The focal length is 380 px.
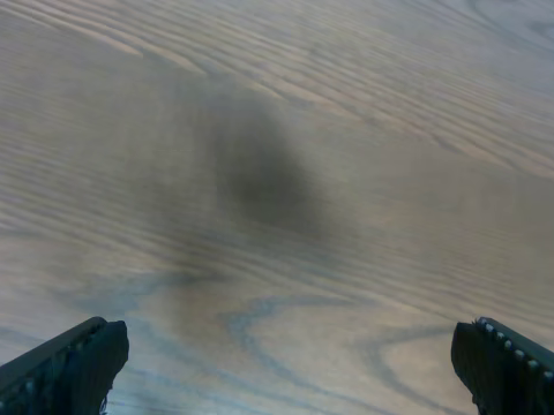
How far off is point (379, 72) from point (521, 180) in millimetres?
198

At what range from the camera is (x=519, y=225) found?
0.380m

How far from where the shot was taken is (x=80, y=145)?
12.25 inches

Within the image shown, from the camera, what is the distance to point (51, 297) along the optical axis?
26.9cm

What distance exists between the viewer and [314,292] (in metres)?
0.310

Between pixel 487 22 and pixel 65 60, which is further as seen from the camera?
pixel 487 22

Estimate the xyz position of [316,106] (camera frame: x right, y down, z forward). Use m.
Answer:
(0.040, -0.101, 0.376)

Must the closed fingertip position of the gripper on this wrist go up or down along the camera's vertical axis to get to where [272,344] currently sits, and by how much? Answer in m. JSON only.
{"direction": "down", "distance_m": 0.072}

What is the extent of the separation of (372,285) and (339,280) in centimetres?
3.0

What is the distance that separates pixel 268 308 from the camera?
0.298 meters

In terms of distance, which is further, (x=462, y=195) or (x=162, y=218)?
(x=462, y=195)

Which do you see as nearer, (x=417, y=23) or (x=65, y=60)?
(x=65, y=60)

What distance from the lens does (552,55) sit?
49.1 centimetres

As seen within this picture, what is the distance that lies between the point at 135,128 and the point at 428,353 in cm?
31.6

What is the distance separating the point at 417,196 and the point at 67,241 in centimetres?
30.7

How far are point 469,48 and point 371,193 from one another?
0.261 meters

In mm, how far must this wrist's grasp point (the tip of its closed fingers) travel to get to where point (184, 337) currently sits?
206

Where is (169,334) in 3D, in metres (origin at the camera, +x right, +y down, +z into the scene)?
(-0.078, 0.093, 0.276)

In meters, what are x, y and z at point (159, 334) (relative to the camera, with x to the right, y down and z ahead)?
(-0.085, 0.093, 0.275)

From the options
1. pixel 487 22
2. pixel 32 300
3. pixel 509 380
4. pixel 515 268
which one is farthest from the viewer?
pixel 487 22

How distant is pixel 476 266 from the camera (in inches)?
13.80

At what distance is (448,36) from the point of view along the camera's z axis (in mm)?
458

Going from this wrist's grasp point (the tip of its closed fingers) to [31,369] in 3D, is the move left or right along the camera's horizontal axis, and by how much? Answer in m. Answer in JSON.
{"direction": "left", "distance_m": 0.048}

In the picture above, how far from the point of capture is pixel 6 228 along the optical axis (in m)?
0.278

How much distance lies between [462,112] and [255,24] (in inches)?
9.83

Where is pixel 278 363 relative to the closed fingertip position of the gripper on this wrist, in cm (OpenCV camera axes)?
(-0.2, 8.5, 19.0)

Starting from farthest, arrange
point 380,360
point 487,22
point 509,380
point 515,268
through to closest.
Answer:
point 487,22
point 515,268
point 380,360
point 509,380
